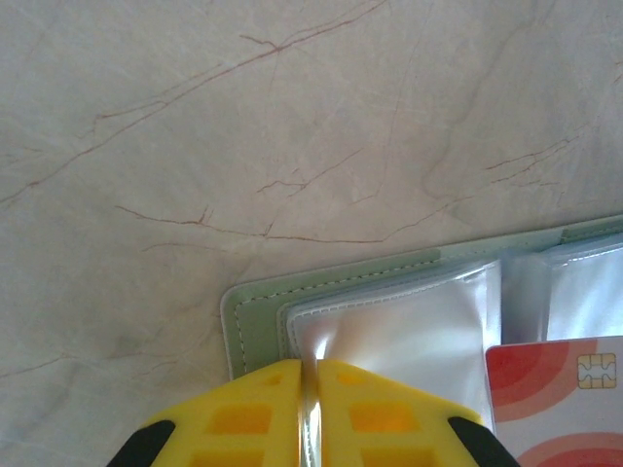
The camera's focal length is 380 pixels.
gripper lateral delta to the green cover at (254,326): Left: 1.3 centimeters
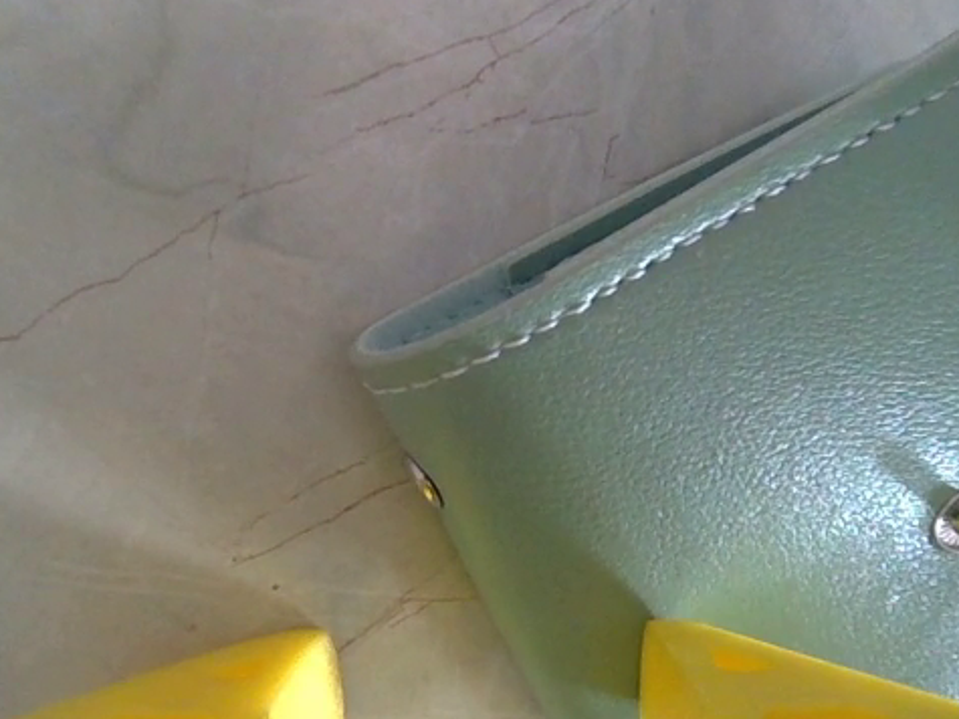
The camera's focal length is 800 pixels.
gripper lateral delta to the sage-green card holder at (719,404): Right: 2.3 centimeters
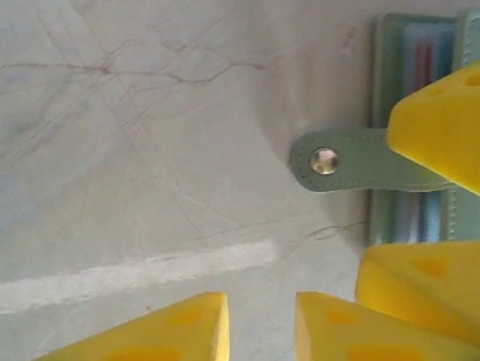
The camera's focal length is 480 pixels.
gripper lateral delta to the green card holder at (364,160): Right: 3.8 centimeters
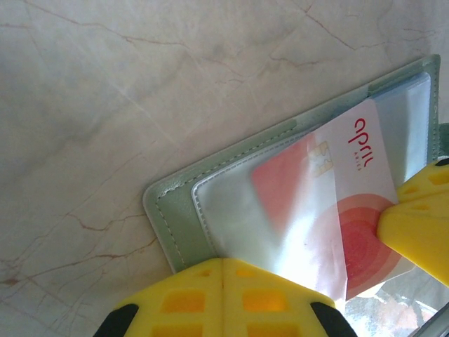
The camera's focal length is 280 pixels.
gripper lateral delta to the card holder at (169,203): Left: 1.5 centimeters
